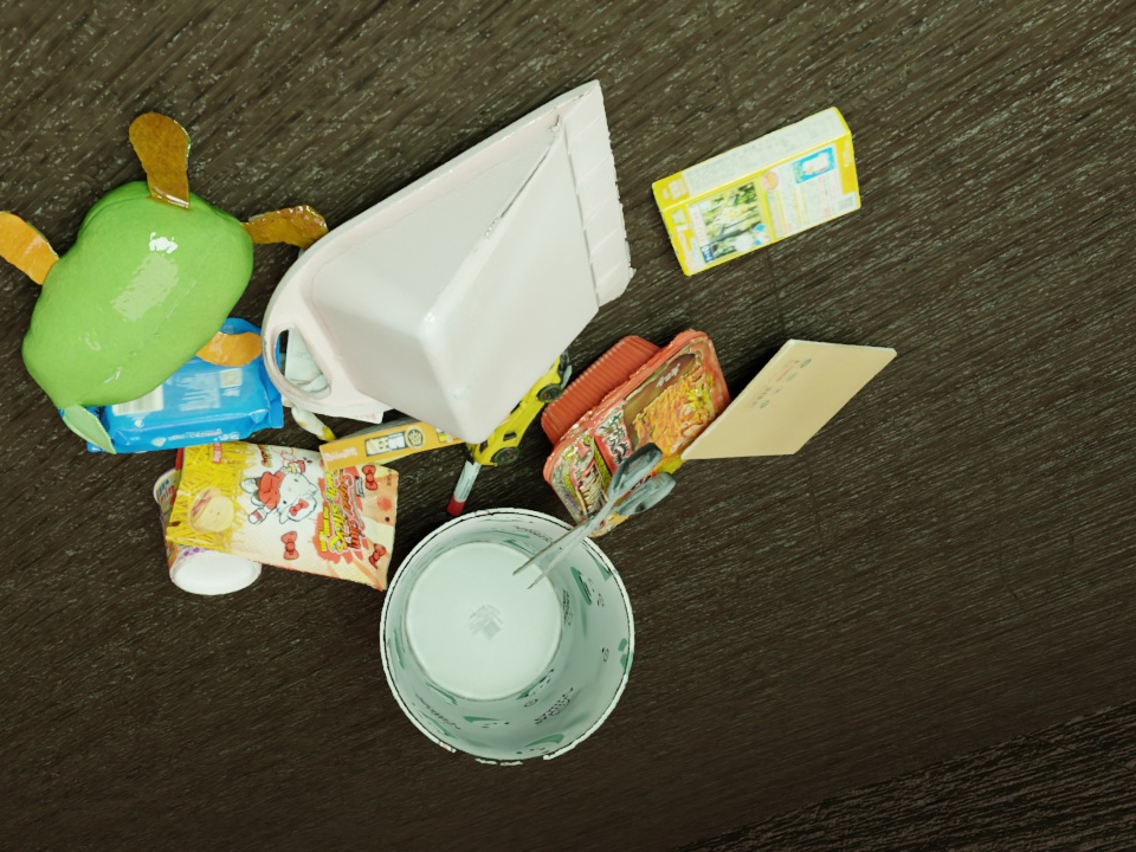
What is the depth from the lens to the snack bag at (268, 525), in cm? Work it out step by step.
Edge pixels: (174, 484), (394, 532)
Real size parallel to the image plane ~ 20.4 cm
Size in the image = sqrt((394 - 174)**2 + (532 - 484)**2) = 225 px
Focal length ~ 1090 px
Depth = focal length * real size / size in the image = 1090 * 20.4 / 225 = 98.8 cm
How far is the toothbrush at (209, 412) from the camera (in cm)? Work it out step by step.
Edge pixels: (113, 415), (279, 392)
Real size parallel to the image plane ~ 13.9 cm
Size in the image = sqrt((279 - 113)**2 + (415 - 392)**2) = 168 px
Depth = focal length * real size / size in the image = 1090 * 13.9 / 168 = 90.2 cm
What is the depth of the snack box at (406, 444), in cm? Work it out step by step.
Edge pixels: (321, 460), (515, 440)
Real size parallel to the image plane ~ 16.6 cm
Size in the image = sqrt((515 - 321)**2 + (460 - 440)**2) = 195 px
Depth = focal length * real size / size in the image = 1090 * 16.6 / 195 = 92.8 cm
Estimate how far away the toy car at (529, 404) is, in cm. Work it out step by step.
Edge pixels: (470, 461), (570, 362)
Real size parallel to the image plane ~ 12.3 cm
Size in the image = sqrt((570 - 470)**2 + (461 - 362)**2) = 141 px
Depth = focal length * real size / size in the image = 1090 * 12.3 / 141 = 95.1 cm
